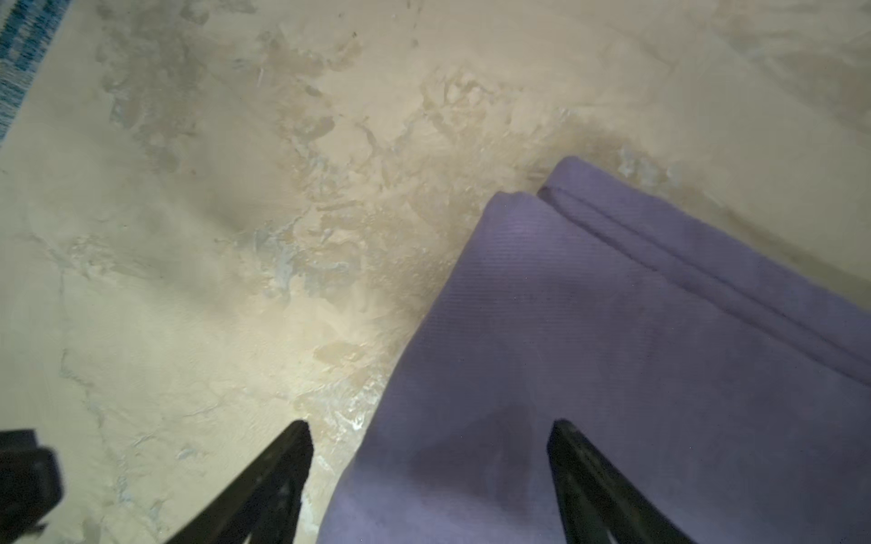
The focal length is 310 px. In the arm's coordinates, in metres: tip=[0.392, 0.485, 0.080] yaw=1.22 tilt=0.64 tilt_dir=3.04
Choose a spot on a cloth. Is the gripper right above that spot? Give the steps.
Cloth: at (609, 318)
Spot straight below the gripper: (453, 398)
Offset right in the picture ≈ 0.066 m
Offset up in the picture ≈ 0.037 m
Picture right, in the arm's axes = (cos(yaw), sin(yaw)) = (cos(1.22), sin(1.22)) = (0.344, 0.939)
Picture up, in the arm's axes = (-sin(yaw), cos(yaw)) = (-0.939, 0.344)
Move = offset right × picture right + offset up × picture up = 0.066 × (0.344, 0.939) + 0.037 × (-0.939, 0.344) = (-0.012, 0.075) m
Target = tip + move = (0.392, 0.485) + (-0.012, 0.075) = (0.380, 0.560) m
Length of the move = √((-0.012)² + 0.075²) = 0.076 m
Lined up (within 0.02 m)? 0.076 ≥ 0.02, so no
